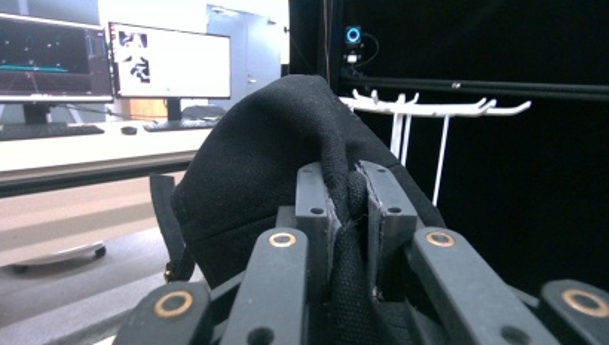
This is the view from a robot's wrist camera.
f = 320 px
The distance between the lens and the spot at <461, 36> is 1.183 metres.
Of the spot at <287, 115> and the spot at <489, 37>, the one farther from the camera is the spot at <489, 37>.
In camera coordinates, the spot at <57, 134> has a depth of 1.378 metres.
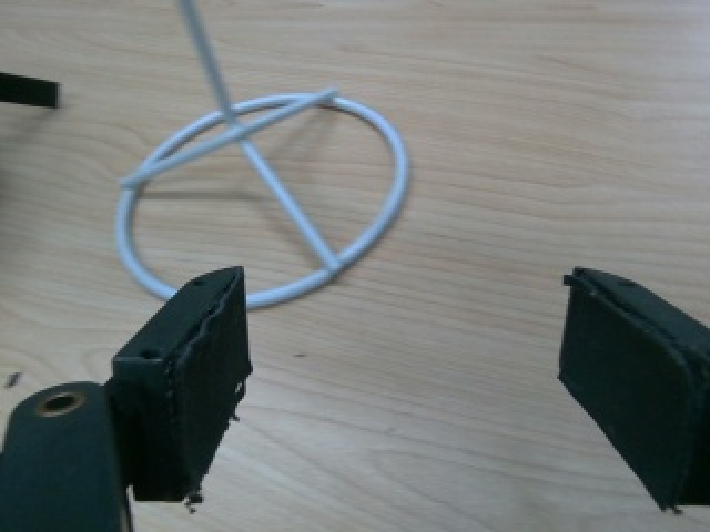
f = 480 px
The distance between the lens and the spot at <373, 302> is 0.177 metres.
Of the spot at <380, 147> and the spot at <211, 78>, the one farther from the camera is the spot at <380, 147>.
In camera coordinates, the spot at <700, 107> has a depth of 0.212 metres.
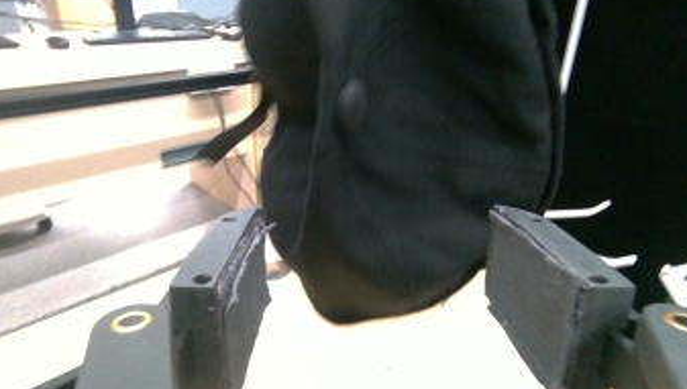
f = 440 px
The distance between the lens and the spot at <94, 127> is 1.369 metres.
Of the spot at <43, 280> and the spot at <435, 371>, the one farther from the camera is the spot at <43, 280>.
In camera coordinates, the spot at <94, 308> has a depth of 0.504 metres.
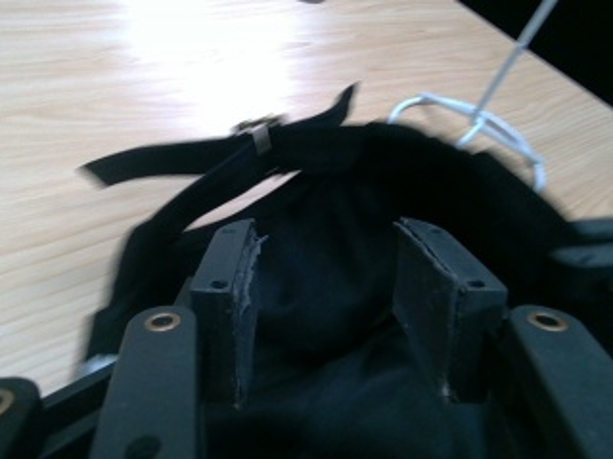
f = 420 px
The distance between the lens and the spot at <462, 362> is 0.078 metres.
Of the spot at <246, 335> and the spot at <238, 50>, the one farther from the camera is the spot at <238, 50>.
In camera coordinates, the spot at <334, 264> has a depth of 0.200 metres.
